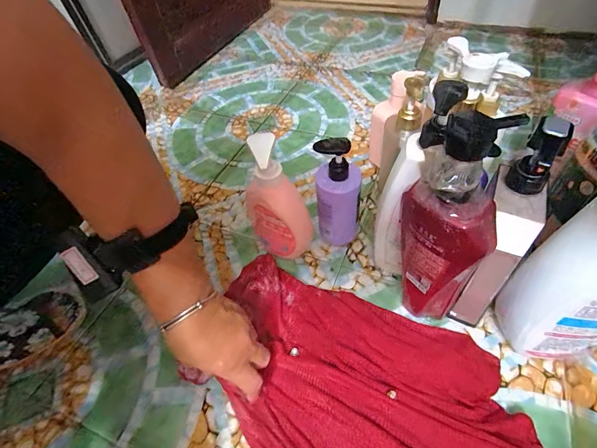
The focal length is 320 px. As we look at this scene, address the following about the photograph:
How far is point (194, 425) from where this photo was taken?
38.7cm

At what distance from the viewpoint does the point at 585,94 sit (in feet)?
1.23

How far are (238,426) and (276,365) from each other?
0.237ft

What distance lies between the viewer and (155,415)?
400mm

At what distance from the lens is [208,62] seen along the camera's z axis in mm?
996

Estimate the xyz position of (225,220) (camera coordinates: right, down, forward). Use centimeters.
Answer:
(-12.4, -0.8, 56.5)

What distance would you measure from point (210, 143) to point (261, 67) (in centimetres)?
38.6

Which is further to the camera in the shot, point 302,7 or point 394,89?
point 302,7

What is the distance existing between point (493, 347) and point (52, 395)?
21.56 inches

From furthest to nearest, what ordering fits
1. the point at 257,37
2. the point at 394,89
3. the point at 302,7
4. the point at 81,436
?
the point at 302,7 > the point at 257,37 > the point at 394,89 > the point at 81,436

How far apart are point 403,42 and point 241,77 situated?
579 mm

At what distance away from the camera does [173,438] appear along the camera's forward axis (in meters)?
0.38

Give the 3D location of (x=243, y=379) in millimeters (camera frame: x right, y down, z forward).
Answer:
(-55, 157, 343)

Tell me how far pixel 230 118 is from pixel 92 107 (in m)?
0.53

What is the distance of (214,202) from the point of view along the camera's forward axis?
1.957 ft

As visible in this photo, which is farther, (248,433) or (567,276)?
(248,433)

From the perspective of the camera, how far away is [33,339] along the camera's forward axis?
0.44 metres

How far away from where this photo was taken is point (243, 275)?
0.50 m

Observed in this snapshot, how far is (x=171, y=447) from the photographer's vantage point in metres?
0.38

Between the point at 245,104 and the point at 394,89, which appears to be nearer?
the point at 394,89

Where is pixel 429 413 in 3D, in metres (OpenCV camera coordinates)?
(0.142, 0.203, 0.346)

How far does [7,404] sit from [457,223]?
0.56 meters

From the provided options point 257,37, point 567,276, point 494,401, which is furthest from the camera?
point 257,37
